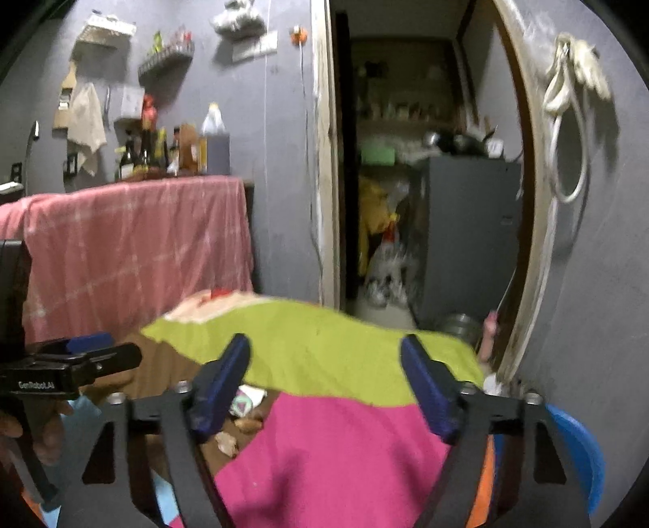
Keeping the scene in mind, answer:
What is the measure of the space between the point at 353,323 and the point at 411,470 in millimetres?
233

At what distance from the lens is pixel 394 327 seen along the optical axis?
126.3cm

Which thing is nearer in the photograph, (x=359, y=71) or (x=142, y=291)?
(x=142, y=291)

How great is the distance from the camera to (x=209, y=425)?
0.06 metres

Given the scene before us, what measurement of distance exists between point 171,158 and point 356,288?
126.4 cm

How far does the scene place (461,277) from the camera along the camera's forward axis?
39.71 inches

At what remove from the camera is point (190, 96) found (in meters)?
0.68

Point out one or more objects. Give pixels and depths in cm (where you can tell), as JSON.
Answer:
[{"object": "wrapper", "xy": [246, 401], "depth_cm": 21.5}, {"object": "grey cabinet", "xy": [467, 236], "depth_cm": 95.2}, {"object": "pink cloth", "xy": [134, 243], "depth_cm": 34.0}, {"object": "doorway", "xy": [417, 163], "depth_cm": 110.5}, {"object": "blue basin", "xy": [575, 455]}]

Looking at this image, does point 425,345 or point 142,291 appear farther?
point 142,291

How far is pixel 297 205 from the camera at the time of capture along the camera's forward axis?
2.394ft

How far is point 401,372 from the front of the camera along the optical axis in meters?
0.23

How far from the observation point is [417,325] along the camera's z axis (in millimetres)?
1185

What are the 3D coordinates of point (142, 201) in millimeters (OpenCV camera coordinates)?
(-319, -122, 349)

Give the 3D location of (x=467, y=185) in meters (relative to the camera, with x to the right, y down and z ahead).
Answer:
(0.621, -0.359, 0.886)

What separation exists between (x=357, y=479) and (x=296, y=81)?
2.863 feet

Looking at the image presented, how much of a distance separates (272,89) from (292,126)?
0.16 m

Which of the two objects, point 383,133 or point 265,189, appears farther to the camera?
point 383,133

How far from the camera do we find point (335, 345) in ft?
0.98
